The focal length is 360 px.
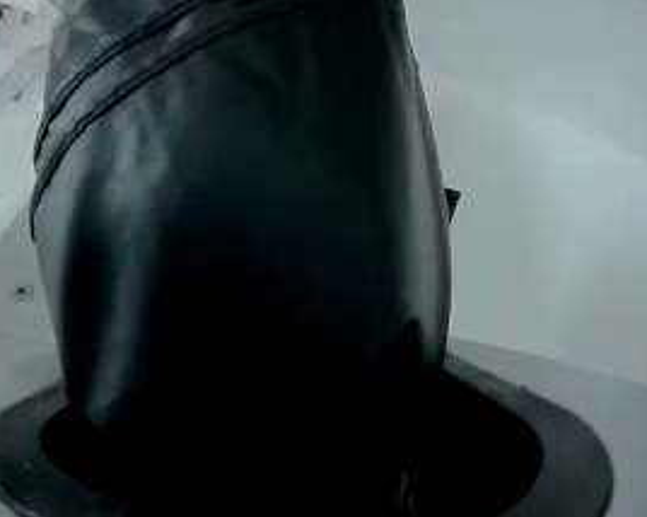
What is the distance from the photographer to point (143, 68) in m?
0.060

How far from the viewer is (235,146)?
0.213ft

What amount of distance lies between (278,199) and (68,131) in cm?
4.9

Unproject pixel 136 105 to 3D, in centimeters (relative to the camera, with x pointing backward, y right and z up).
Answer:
(-6.1, -3.7, 2.9)

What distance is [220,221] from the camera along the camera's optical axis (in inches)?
2.67

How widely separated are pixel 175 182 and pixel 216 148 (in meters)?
0.010

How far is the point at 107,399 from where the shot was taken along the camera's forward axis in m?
0.075

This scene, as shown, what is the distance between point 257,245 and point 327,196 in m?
0.017

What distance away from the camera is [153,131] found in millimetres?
62

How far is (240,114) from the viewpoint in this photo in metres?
0.064

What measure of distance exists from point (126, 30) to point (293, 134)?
0.042 metres

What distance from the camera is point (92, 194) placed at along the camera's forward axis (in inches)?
2.57

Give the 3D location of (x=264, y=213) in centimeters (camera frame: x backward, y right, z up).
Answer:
(-7.0, -1.1, 0.8)

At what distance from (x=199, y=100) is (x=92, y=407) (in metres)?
0.073

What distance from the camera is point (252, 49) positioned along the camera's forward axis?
2.42 inches

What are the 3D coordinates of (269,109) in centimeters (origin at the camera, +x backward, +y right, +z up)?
(-6.6, -1.0, 2.8)

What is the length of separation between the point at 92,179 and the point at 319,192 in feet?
0.154

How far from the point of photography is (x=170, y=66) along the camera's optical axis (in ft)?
0.194
